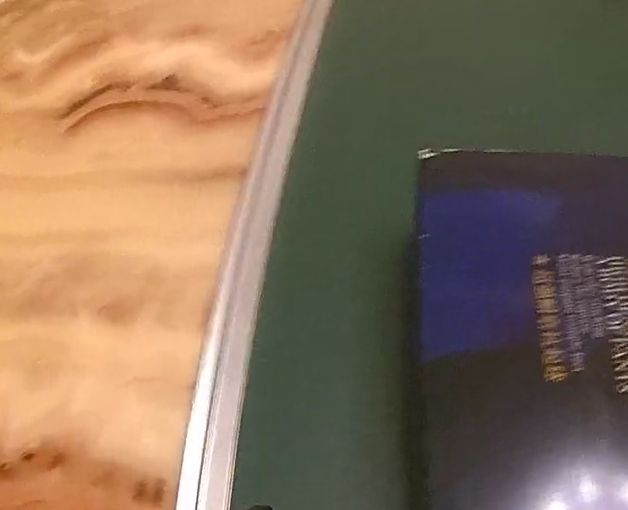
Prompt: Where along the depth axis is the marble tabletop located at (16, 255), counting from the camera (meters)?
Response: About 0.307m from the camera.

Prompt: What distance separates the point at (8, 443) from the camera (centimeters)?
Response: I'd estimate 23.9cm.

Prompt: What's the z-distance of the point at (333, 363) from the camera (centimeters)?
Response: I'd say 22.4cm.

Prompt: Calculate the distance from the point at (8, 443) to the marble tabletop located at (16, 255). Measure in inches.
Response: ~4.1in

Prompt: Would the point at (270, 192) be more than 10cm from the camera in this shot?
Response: yes

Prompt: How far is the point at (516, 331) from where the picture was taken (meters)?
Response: Around 0.166m.

